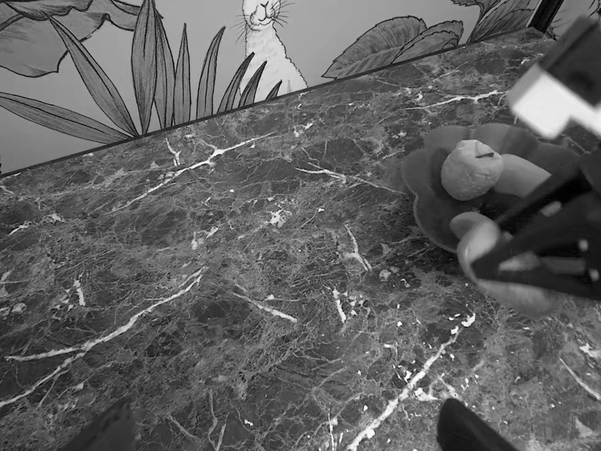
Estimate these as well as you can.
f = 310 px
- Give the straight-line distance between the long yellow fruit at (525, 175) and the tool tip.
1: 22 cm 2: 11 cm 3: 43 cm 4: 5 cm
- 3: 43 cm
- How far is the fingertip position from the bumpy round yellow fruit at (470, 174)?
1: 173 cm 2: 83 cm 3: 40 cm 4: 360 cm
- 3: 40 cm
